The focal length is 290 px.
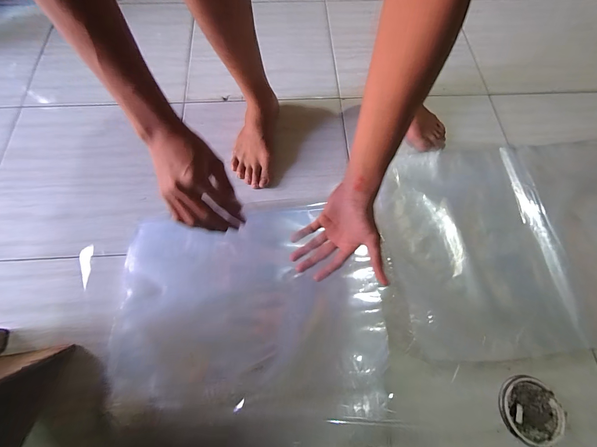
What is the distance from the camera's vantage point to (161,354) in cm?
48.8

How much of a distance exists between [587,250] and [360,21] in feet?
2.642

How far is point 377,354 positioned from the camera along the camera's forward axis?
1.621ft

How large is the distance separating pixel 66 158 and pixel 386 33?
73.9 cm

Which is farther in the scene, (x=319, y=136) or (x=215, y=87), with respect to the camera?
(x=215, y=87)

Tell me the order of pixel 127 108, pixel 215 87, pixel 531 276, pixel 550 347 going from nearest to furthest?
pixel 127 108 → pixel 550 347 → pixel 531 276 → pixel 215 87

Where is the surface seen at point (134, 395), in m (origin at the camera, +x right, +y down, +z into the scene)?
(-0.255, 0.269, 0.458)

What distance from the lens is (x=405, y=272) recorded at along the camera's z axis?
58.1 centimetres

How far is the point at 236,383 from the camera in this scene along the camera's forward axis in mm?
476

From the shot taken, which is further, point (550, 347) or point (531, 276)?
point (531, 276)

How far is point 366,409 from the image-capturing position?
0.464 meters

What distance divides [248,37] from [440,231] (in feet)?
1.712

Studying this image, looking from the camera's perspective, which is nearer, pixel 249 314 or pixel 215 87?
pixel 249 314

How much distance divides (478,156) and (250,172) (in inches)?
21.01

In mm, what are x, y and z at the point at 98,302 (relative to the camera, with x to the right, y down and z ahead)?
(-358, 141, 525)

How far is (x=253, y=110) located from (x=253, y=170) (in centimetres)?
12.8

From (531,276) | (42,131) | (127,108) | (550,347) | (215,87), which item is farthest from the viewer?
(215,87)

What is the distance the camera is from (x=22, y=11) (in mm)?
855

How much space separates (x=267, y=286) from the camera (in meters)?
0.556

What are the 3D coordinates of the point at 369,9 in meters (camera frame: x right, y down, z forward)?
(0.207, -0.625, 0.855)

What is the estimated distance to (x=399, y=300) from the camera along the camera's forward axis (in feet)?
1.833

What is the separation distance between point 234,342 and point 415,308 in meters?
0.336

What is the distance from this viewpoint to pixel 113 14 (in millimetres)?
309
